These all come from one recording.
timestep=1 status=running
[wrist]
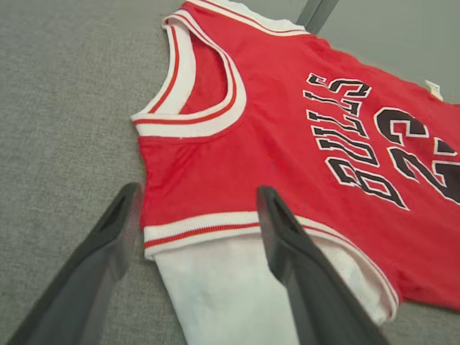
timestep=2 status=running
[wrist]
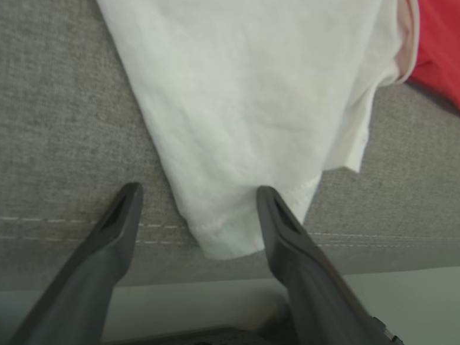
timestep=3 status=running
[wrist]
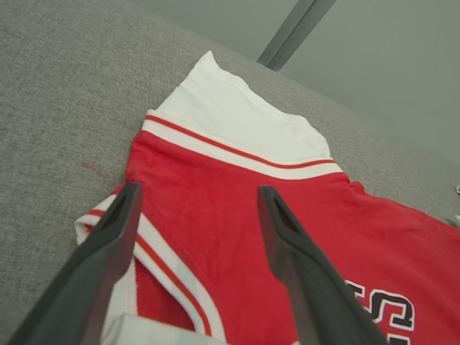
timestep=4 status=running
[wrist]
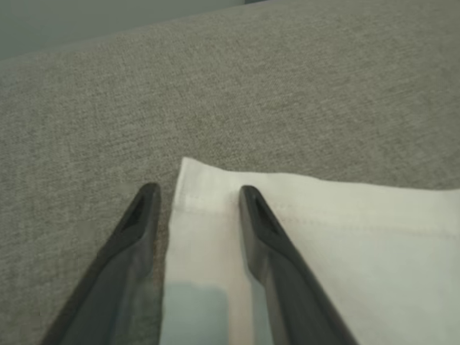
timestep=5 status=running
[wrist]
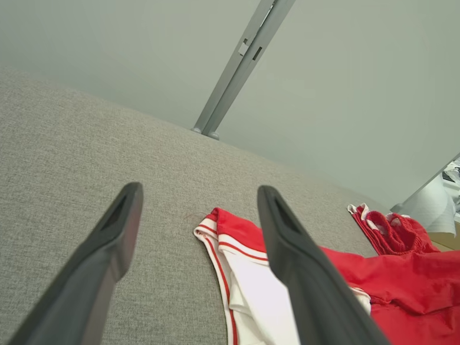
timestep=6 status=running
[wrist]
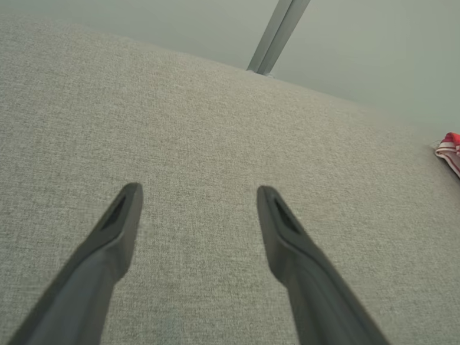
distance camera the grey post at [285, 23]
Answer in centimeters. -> From the lens, the grey post at [285, 23] is about 68.6 cm away.
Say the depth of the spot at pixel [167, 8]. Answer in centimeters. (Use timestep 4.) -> From where the picture was taken, the spot at pixel [167, 8] is about 41.8 cm away.
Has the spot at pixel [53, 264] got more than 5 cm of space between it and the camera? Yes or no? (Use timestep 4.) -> yes
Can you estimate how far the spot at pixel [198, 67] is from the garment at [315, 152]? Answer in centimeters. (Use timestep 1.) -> The estimated distance from the spot at pixel [198, 67] to the garment at [315, 152] is 11.0 cm.
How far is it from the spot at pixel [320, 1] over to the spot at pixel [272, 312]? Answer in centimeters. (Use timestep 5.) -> Measured point to point, the spot at pixel [320, 1] and the spot at pixel [272, 312] are 68.2 cm apart.
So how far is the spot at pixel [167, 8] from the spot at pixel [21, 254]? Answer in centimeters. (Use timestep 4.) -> The straight-line distance between the spot at pixel [167, 8] and the spot at pixel [21, 254] is 43.3 cm.
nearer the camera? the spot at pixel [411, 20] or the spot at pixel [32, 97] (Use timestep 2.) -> Between the spot at pixel [411, 20] and the spot at pixel [32, 97], the one closer to the camera is the spot at pixel [32, 97].
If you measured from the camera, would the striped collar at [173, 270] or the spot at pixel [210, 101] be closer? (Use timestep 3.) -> Weighing the striped collar at [173, 270] against the spot at pixel [210, 101] for camera distance, the nearer is the striped collar at [173, 270].
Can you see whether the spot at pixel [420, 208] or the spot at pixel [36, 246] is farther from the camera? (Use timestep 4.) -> Measured from the camera, the farther of the spot at pixel [420, 208] and the spot at pixel [36, 246] is the spot at pixel [420, 208].
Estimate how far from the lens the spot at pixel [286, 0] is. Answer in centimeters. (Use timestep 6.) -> The distance between the lens and the spot at pixel [286, 0] is 64.4 cm.
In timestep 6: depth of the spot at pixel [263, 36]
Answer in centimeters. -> The camera is separated from the spot at pixel [263, 36] by 68.6 cm.
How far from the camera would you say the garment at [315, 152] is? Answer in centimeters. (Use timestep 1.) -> The distance between the lens and the garment at [315, 152] is 22.4 cm.
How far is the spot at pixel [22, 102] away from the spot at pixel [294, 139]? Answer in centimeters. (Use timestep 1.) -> In the real scene, the spot at pixel [22, 102] and the spot at pixel [294, 139] are separated by 18.0 cm, point to point.
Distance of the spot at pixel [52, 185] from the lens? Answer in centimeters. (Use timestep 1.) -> The depth of the spot at pixel [52, 185] is 13.6 cm.
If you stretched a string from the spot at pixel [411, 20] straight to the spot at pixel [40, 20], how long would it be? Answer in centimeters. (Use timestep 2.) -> The straight-line distance between the spot at pixel [411, 20] and the spot at pixel [40, 20] is 14.5 cm.
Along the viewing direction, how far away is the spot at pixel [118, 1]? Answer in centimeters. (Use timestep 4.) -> From where the picture was taken, the spot at pixel [118, 1] is about 36.4 cm away.
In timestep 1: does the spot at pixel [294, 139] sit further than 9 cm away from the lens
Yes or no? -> yes
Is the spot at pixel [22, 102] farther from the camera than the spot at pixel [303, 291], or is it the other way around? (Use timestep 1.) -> From the camera's viewpoint, the farther of the spot at pixel [22, 102] and the spot at pixel [303, 291] is the spot at pixel [22, 102].
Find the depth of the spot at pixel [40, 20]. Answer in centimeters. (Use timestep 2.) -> Along the camera's viewing axis, the spot at pixel [40, 20] is 6.8 cm out.
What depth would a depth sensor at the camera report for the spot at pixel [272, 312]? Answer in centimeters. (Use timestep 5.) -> Looking through the camera, the spot at pixel [272, 312] is about 23.7 cm away.
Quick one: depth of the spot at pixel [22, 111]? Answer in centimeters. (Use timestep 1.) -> The estimated depth of the spot at pixel [22, 111] from the camera is 15.1 cm.
